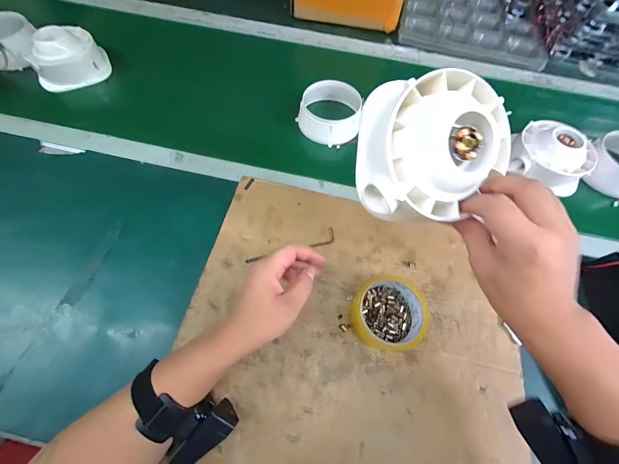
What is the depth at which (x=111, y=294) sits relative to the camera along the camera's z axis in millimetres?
370

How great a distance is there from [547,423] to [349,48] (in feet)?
2.42

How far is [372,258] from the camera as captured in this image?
40.5 centimetres

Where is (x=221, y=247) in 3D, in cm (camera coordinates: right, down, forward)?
(-13.5, 2.4, 39.8)

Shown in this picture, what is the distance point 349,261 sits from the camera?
1.317 feet

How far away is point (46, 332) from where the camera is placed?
0.34m

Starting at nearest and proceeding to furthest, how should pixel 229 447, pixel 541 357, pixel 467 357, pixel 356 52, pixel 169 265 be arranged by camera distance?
1. pixel 541 357
2. pixel 229 447
3. pixel 467 357
4. pixel 169 265
5. pixel 356 52

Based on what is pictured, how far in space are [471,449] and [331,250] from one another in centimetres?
29.2

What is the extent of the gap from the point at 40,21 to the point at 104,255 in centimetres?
60.7

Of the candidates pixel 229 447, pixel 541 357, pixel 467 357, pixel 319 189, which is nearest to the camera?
pixel 541 357

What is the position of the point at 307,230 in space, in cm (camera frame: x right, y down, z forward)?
(-0.4, -0.3, 41.6)

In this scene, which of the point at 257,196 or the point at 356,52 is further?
the point at 356,52

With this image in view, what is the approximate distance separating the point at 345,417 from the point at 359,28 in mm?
850

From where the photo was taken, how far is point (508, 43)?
2.135 ft

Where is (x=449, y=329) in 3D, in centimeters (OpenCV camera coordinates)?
(19.7, 13.8, 36.7)

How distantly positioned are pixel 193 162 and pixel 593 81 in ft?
3.18

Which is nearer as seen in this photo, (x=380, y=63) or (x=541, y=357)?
(x=541, y=357)

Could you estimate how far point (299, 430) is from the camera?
304 mm

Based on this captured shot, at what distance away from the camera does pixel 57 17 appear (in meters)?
0.56

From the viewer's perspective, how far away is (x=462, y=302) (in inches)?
15.05

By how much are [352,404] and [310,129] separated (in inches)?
18.32

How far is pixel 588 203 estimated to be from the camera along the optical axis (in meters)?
0.53

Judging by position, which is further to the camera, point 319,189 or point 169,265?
point 319,189
